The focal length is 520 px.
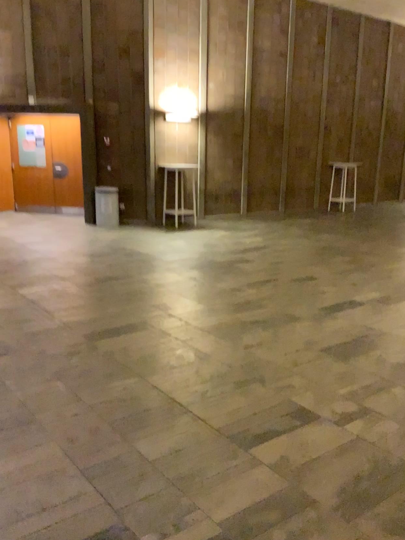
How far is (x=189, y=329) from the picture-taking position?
14.8ft

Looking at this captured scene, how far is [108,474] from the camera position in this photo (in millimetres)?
2510

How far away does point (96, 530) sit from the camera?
2140 millimetres

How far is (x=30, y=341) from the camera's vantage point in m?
4.20

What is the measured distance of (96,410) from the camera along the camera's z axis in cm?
312

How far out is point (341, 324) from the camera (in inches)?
183

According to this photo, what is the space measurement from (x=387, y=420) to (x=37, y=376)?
7.53 feet

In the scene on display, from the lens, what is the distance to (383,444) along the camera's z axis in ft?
9.12

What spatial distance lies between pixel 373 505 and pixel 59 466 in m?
1.49

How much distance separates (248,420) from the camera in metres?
3.04

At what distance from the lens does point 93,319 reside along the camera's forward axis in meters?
4.73

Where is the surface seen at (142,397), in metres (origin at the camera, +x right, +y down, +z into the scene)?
(-0.38, 0.81, 3.29)

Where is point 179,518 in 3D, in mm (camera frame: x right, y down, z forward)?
(-97, 1057, 2207)

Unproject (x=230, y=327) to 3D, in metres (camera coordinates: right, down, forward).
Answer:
(0.25, 0.50, 4.58)

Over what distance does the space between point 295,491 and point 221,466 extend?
388mm

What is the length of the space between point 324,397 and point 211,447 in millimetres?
927
